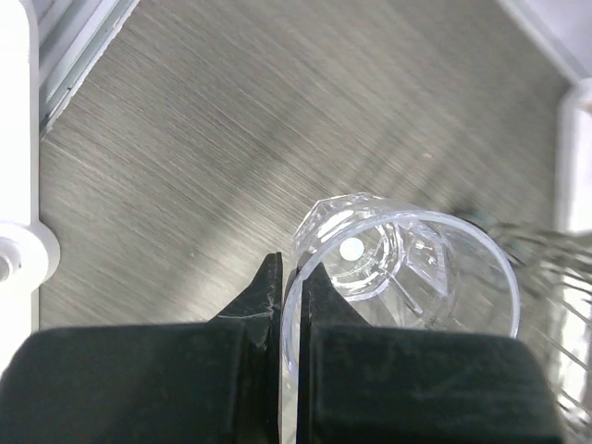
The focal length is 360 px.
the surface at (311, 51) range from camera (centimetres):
30.7
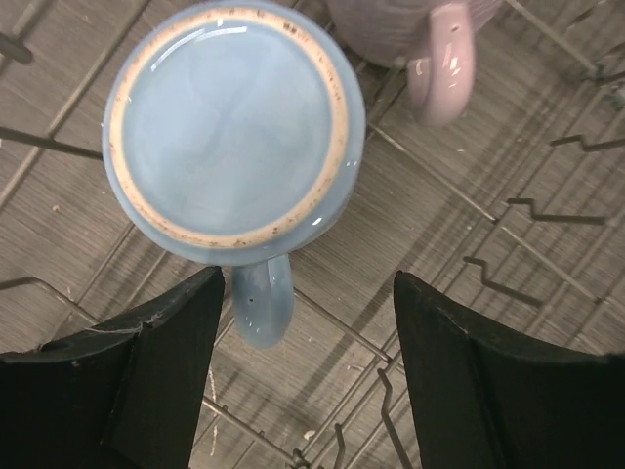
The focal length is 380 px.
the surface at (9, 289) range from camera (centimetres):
26.3
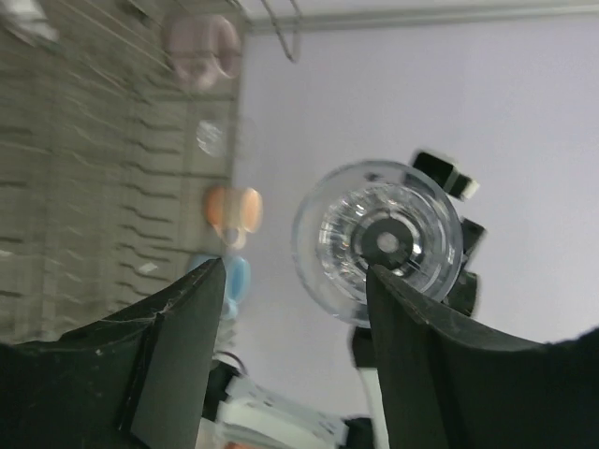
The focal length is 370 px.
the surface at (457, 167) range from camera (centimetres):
34.7
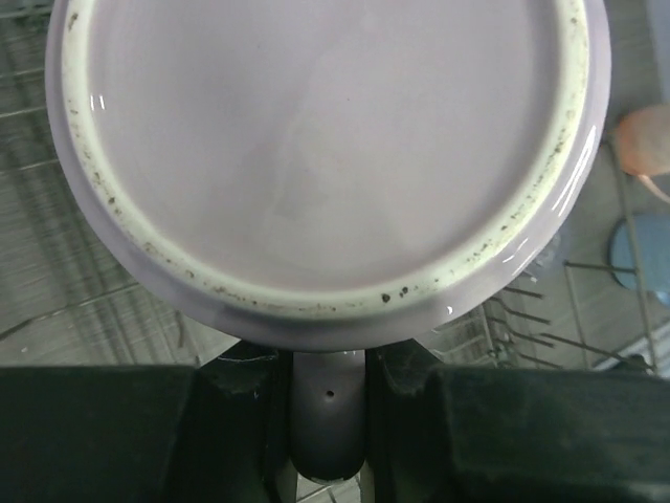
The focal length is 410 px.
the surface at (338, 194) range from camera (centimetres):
7.0
